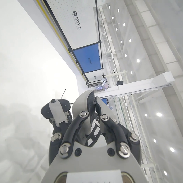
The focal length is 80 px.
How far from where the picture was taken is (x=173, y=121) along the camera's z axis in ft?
8.161

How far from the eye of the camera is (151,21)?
2.970 m

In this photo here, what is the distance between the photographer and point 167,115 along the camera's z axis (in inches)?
106.39

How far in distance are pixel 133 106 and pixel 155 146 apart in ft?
7.605

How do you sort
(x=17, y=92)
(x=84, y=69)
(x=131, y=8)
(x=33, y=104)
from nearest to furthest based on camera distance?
(x=17, y=92) < (x=33, y=104) < (x=84, y=69) < (x=131, y=8)

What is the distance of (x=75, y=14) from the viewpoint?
1.611 m

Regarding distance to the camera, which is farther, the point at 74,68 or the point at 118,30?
the point at 118,30

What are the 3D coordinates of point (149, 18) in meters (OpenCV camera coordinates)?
(2.228, -2.827, 3.024)

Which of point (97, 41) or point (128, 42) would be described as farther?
point (128, 42)

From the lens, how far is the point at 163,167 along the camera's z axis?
2837mm

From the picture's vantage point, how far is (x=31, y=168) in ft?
0.631

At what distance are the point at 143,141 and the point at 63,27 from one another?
19.686 ft

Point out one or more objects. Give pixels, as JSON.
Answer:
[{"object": "strip", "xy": [94, 103]}]

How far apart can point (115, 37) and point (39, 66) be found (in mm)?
6380

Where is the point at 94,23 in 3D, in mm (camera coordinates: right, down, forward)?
(65, -1494, 1812)

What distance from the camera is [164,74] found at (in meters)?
2.272

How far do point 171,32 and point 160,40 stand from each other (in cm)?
34.4

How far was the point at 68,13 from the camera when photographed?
1.594 metres
